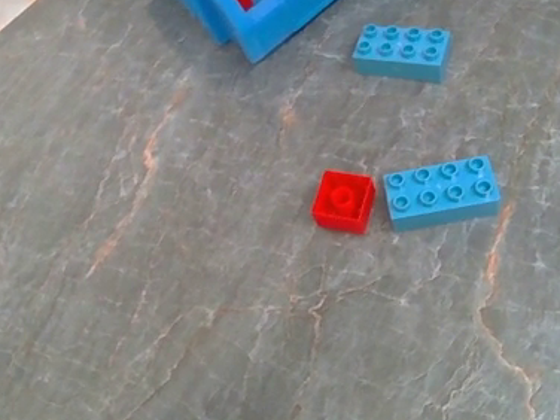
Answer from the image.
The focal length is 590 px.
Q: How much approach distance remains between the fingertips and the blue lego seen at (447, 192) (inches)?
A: 9.4 in
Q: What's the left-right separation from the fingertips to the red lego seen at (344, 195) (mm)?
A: right: 44 mm
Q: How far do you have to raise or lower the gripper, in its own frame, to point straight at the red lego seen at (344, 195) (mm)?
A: down: 100 mm
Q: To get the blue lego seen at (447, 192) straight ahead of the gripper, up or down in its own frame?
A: down
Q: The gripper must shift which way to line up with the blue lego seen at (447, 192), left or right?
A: right
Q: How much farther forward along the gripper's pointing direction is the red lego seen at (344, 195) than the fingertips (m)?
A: 0.258 m
